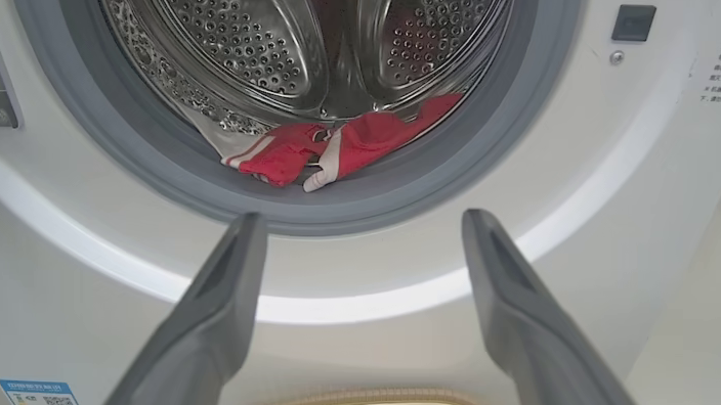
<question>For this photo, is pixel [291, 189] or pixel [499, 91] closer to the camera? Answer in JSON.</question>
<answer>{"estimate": "pixel [499, 91]"}</answer>
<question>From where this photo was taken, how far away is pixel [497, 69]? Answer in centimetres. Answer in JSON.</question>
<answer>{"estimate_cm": 30.6}</answer>
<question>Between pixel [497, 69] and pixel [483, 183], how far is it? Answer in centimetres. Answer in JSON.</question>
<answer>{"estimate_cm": 8.2}</answer>
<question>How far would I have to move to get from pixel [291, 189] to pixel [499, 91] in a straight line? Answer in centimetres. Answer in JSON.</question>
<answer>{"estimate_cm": 15.8}</answer>
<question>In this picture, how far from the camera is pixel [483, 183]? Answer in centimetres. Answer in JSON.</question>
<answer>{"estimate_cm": 35.0}</answer>
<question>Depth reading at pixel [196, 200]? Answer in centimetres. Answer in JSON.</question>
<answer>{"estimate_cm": 36.2}</answer>
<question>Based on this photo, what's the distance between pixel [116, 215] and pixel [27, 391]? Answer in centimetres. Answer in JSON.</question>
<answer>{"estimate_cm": 23.3}</answer>
